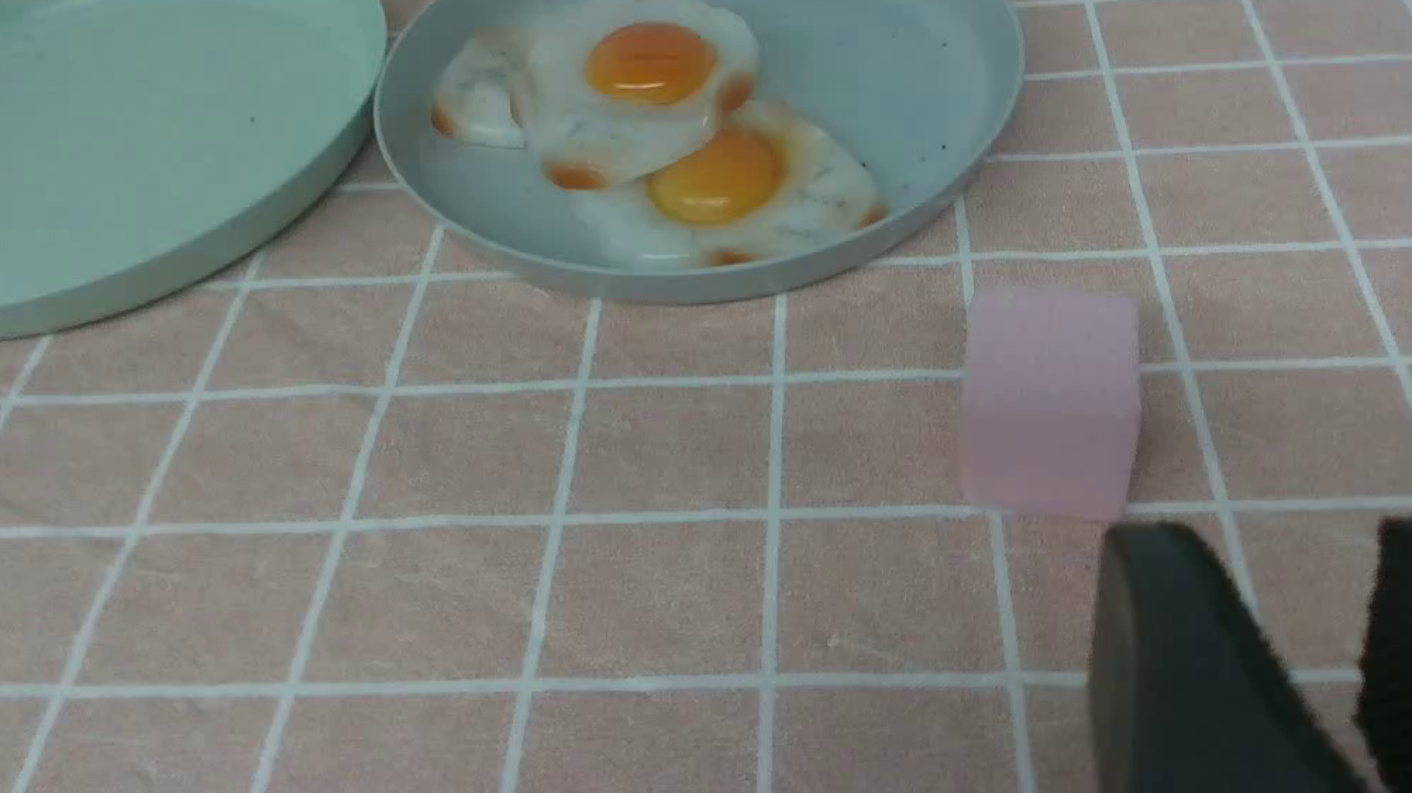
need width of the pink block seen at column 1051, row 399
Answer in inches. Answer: 1.4in
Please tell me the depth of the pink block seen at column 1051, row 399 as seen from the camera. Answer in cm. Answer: 25.6cm
